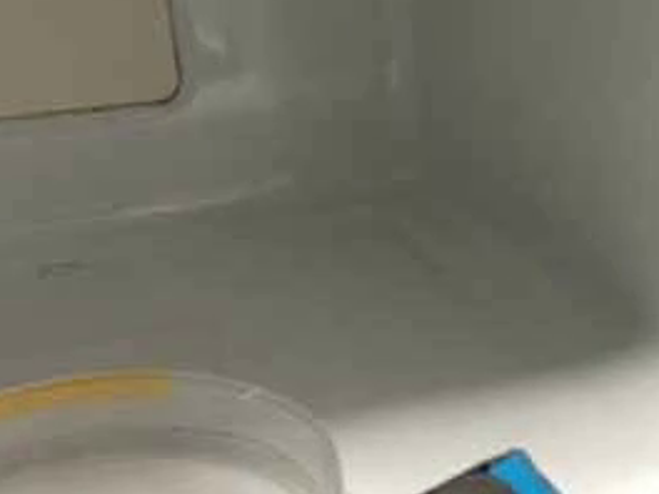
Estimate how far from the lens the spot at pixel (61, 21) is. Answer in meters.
~0.395 m
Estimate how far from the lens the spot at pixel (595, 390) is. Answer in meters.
~0.287 m
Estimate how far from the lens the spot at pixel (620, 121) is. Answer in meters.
~0.294 m
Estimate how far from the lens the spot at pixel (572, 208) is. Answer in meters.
~0.324 m
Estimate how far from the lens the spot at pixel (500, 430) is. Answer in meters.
~0.273 m
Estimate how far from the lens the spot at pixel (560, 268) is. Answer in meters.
~0.335 m
